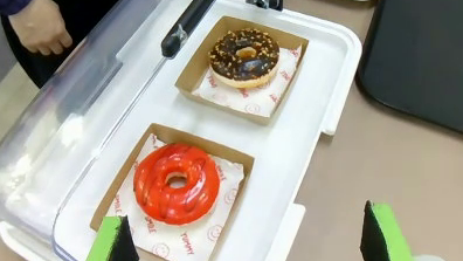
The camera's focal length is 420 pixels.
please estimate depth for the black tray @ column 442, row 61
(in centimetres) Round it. 57 centimetres
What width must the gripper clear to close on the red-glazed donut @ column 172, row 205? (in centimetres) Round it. 9 centimetres
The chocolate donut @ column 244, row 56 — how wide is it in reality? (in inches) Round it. 4 inches
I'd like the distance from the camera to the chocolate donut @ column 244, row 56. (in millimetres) 552 millimetres
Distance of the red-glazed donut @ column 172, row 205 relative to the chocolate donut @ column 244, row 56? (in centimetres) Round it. 22 centimetres
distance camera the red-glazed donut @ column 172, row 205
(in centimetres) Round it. 42 centimetres
